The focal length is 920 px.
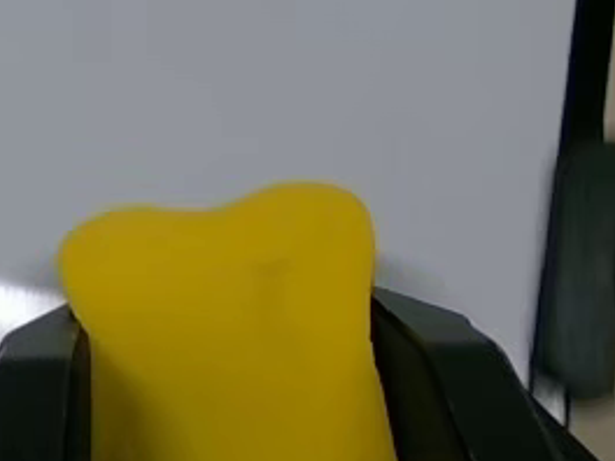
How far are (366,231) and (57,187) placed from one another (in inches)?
1.78

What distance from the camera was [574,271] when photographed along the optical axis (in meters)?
0.121

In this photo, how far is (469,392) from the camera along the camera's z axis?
0.259 feet

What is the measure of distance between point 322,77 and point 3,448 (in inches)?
2.97

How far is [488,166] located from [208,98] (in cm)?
3.8

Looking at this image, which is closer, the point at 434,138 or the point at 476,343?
the point at 476,343

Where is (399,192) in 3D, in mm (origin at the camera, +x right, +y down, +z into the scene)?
(11, -5, 124)

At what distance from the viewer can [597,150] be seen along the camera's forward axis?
0.126 metres

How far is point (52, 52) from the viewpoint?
0.415 ft

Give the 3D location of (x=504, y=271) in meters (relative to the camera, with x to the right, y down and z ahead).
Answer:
(0.024, 0.005, 0.121)

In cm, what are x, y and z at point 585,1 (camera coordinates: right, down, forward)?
(3.8, -3.2, 13.6)

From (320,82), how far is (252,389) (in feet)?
0.175

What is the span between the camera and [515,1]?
0.133 meters

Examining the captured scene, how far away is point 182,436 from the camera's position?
0.087 m

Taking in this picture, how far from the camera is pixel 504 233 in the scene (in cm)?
12.3

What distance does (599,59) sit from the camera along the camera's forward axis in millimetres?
133

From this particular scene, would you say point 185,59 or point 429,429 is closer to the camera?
point 429,429

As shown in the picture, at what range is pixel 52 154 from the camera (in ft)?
0.400

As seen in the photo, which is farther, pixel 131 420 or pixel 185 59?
pixel 185 59

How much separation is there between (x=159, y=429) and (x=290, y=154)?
1.91 inches
